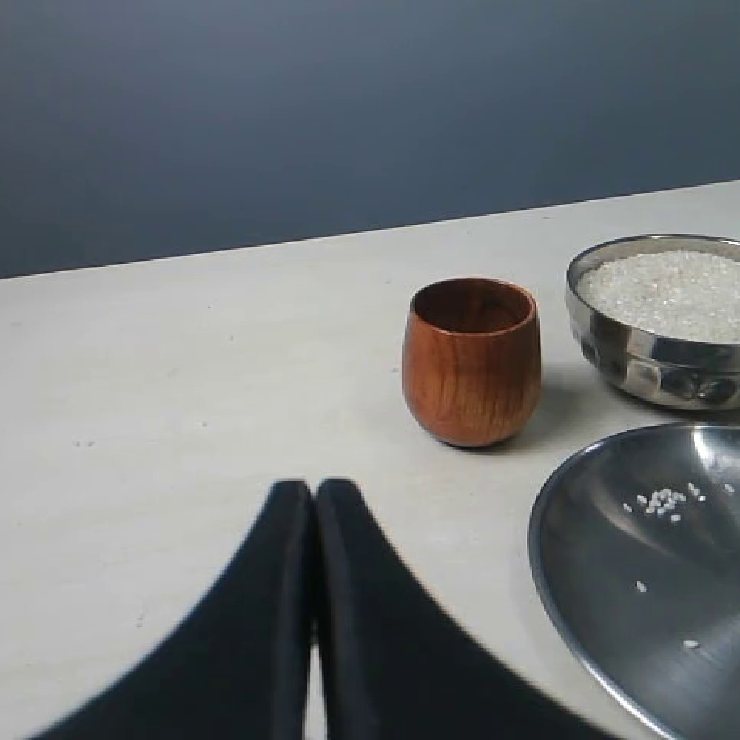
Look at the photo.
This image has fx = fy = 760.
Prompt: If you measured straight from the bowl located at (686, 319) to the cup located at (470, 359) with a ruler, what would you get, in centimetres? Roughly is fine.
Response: ~13 centimetres

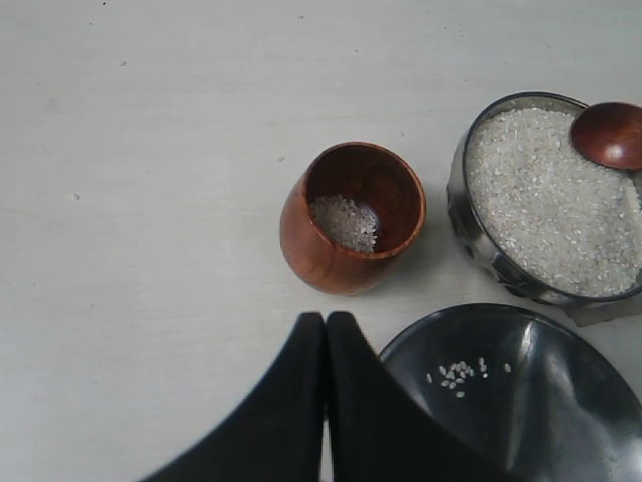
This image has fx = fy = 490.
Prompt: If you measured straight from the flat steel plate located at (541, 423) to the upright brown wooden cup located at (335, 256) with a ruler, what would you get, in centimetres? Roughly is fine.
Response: ~18 centimetres

